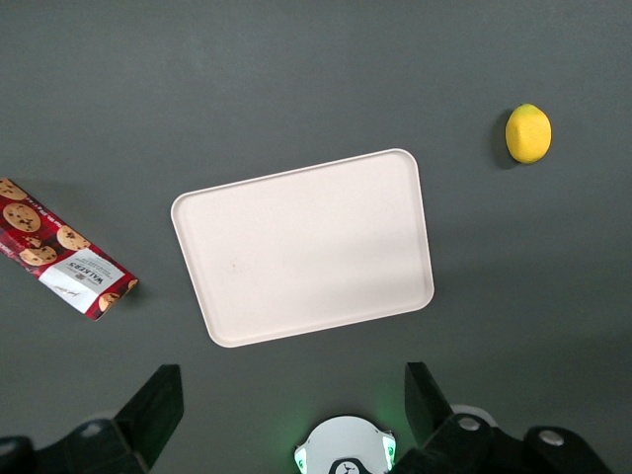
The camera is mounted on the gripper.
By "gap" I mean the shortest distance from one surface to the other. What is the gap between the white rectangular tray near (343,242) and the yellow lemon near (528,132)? 0.127 meters
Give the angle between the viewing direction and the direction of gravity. 13 degrees
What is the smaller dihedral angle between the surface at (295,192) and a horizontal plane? 0 degrees
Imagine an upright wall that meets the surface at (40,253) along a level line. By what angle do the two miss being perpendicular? 76 degrees
